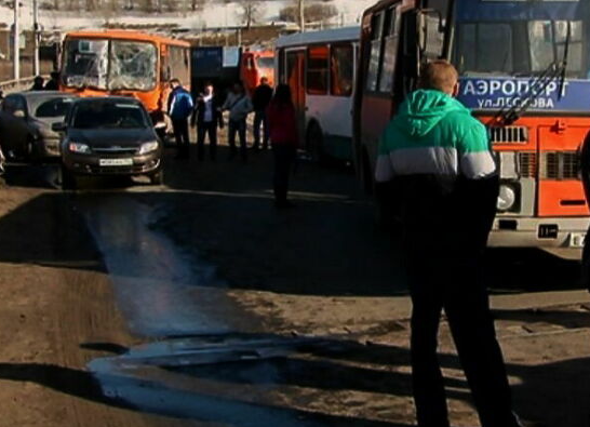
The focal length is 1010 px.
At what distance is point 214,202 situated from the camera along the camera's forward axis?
51.2ft

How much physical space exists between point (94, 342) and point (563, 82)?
14.5ft

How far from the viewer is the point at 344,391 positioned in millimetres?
6244

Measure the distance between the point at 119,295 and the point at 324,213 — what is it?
5619mm

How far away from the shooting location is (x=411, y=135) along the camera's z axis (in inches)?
204

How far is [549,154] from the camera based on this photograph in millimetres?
8610

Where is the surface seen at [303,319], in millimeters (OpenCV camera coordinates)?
(67, 872, 8374)

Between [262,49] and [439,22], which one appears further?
[262,49]

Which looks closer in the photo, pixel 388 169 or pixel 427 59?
pixel 388 169

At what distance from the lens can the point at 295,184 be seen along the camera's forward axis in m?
18.1

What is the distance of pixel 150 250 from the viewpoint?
11.6 m

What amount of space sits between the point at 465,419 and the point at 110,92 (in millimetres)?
23020

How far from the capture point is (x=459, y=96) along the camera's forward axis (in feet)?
28.3

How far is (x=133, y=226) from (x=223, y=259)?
2.74m

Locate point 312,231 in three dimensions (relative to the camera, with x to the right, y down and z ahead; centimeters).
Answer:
(23, 23, 1286)

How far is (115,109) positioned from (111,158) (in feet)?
6.11

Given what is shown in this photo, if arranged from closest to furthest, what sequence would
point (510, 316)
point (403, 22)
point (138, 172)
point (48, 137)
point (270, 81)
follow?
1. point (510, 316)
2. point (403, 22)
3. point (138, 172)
4. point (48, 137)
5. point (270, 81)

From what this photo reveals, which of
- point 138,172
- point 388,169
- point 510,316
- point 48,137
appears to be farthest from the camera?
point 48,137

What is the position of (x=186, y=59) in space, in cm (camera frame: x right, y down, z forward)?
(-385, -543, 3572)

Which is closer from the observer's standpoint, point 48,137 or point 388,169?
point 388,169

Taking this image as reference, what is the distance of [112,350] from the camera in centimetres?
734

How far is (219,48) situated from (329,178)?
3657cm

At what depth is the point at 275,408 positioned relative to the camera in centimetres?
597
